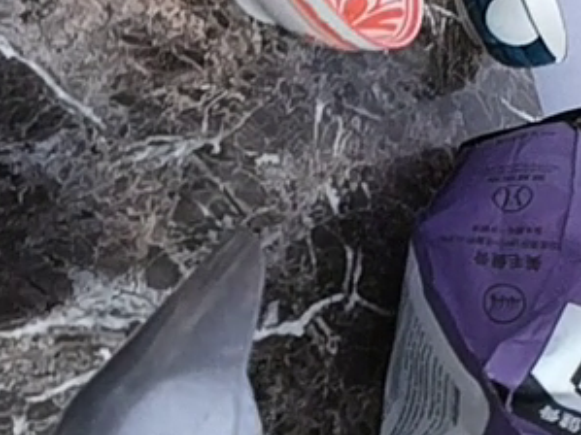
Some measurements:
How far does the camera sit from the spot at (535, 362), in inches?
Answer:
Estimated at 9.4 inches.
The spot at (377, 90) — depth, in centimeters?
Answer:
The camera is 38.0 centimeters from the spot at (377, 90).
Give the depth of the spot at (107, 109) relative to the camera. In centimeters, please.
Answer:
Maybe 23.2 centimeters.
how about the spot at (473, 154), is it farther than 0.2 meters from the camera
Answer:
Yes.
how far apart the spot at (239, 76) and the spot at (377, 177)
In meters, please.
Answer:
About 0.107 meters apart.
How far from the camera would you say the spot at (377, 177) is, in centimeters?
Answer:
Somewhere near 36.1 centimeters.
